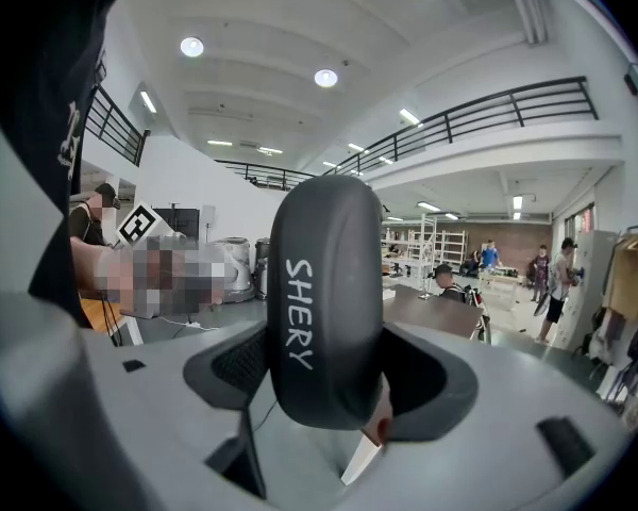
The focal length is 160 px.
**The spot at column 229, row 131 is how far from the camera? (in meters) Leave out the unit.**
5.182

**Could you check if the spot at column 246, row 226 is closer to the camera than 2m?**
No.

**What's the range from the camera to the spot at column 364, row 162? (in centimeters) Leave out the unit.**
399.8

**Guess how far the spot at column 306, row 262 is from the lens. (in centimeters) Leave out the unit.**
8.9

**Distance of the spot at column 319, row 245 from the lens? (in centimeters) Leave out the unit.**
8.8

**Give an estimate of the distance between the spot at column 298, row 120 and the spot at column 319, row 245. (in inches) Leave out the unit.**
266.6

